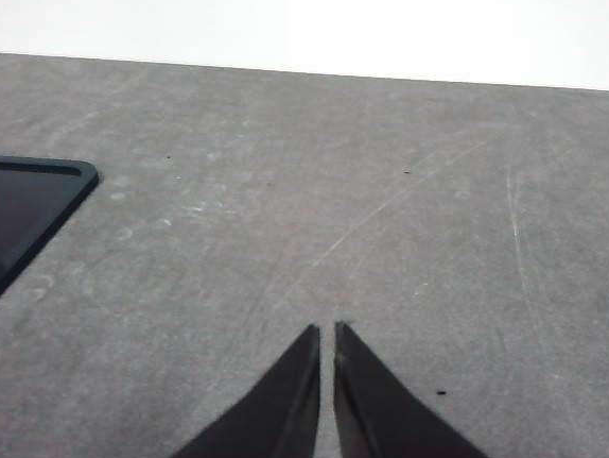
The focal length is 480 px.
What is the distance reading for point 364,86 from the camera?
0.656 metres

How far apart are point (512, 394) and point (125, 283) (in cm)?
23.8

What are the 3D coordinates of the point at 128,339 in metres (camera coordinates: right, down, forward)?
(-0.098, 0.062, 0.275)

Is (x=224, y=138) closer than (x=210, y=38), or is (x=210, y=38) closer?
(x=224, y=138)

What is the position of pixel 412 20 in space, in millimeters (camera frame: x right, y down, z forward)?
(146, -283, 646)

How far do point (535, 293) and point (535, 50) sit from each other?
0.476m

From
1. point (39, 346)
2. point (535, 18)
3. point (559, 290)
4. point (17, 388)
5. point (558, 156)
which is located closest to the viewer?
point (17, 388)

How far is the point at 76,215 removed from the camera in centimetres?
37.6

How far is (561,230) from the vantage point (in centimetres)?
37.8

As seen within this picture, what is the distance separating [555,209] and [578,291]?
10.8 cm

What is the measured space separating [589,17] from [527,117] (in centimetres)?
18.4

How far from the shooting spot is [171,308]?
0.970ft

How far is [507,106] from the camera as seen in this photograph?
61.3 centimetres

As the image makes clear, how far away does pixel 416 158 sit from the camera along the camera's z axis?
47.6cm

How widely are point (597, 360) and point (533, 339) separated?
35mm

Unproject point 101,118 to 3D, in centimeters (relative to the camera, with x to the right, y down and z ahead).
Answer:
(-21.9, -11.9, 53.0)

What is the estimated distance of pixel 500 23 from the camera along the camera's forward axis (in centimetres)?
63.9

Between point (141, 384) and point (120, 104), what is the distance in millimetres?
405

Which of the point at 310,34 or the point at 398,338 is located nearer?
the point at 398,338

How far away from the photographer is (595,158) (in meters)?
0.490

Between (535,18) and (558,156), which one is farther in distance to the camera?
(535,18)

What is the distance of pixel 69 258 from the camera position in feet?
1.091

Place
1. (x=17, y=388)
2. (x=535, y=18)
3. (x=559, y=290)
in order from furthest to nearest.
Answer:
(x=535, y=18), (x=559, y=290), (x=17, y=388)
